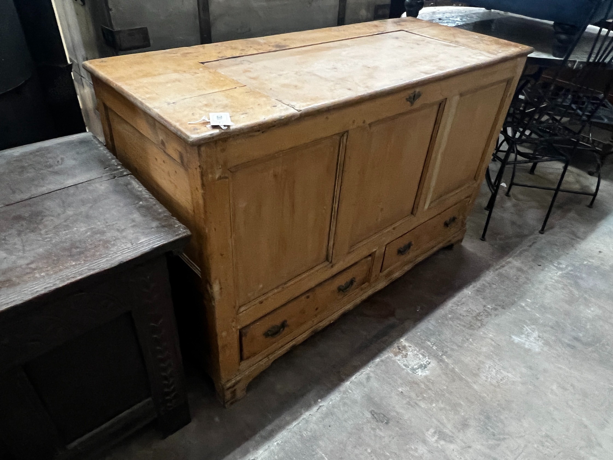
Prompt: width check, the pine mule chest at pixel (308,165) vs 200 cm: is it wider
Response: Nope.

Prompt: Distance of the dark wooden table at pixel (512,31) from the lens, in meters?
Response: 2.787 m.

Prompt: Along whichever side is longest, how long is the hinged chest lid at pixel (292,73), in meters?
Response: 1.247 m.

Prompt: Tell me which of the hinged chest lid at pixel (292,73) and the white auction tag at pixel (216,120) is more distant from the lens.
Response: The hinged chest lid.

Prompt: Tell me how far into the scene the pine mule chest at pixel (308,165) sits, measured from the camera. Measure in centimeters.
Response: 159.1 cm.

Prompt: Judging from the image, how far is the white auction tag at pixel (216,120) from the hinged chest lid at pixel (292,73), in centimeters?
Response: 41.2 cm.

